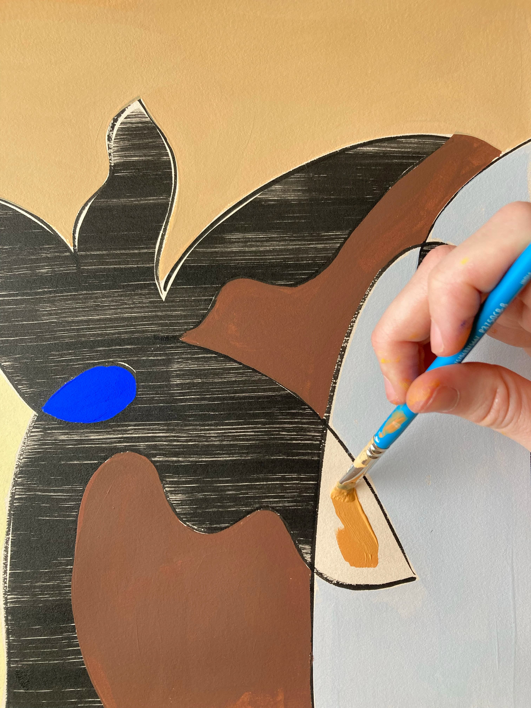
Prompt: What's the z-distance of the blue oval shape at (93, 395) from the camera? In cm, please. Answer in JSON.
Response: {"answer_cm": 24.7}

